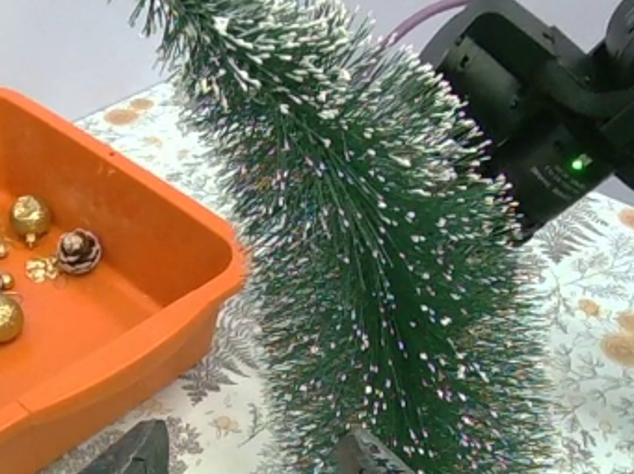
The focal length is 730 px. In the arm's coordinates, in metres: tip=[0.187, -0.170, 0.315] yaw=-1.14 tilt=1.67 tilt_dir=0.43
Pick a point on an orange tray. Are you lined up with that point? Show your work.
Orange tray: pixel (158, 322)
Going straight down, the gripper lands: below the image
Gap right in the image ≈ -0.055 m
Gap up in the image ≈ 0.250 m
Image right, in the arm's axes = (cos(yaw), sin(yaw)) = (cos(-1.14), sin(-1.14)) = (0.418, -0.909)
Image up, in the arm's axes = (-sin(yaw), cos(yaw)) = (0.909, 0.418)
Move = gap right × image right + gap up × image up = -0.055 × (0.418, -0.909) + 0.250 × (0.909, 0.418) = (0.204, 0.154) m
New position = tip + move = (0.187, -0.170) + (0.204, 0.154) = (0.391, -0.016) m
Distance to move = √(0.204² + 0.154²) = 0.256 m
Lined up (within 0.02 m)? 0.256 ≥ 0.02, so no
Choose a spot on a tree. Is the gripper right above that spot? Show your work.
Tree: pixel (395, 298)
Going straight down, the gripper lands: below the image
Gap right in the image ≈ 0.040 m
Gap up in the image ≈ 0.063 m
Image right, in the arm's axes = (cos(yaw), sin(yaw)) = (cos(-1.14), sin(-1.14)) = (0.418, -0.909)
Image up, in the arm's axes = (-sin(yaw), cos(yaw)) = (0.909, 0.418)
Move = gap right × image right + gap up × image up = 0.040 × (0.418, -0.909) + 0.063 × (0.909, 0.418) = (0.074, -0.010) m
New position = tip + move = (0.187, -0.170) + (0.074, -0.010) = (0.261, -0.180) m
Distance to move = √(0.074² + (-0.010)²) = 0.075 m
Lined up (within 0.02 m)? 0.075 ≥ 0.02, so no
